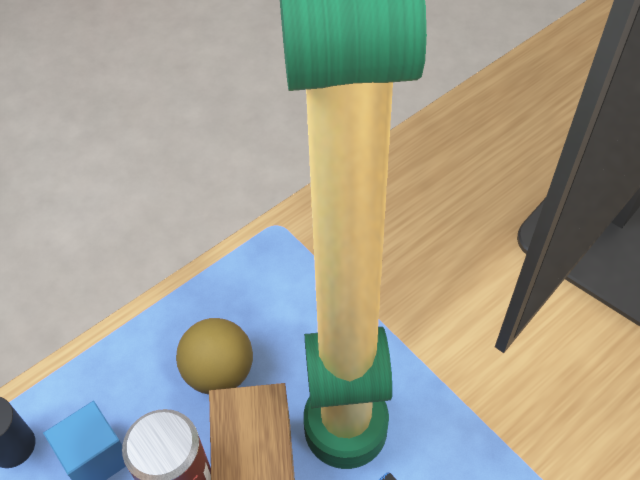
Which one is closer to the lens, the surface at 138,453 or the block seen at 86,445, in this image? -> It's the surface at 138,453.
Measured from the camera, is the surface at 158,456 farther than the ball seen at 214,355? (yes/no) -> no
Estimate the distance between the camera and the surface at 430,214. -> Estimated at 836 millimeters.
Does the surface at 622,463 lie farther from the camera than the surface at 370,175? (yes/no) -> yes
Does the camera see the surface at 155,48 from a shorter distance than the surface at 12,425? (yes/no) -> no
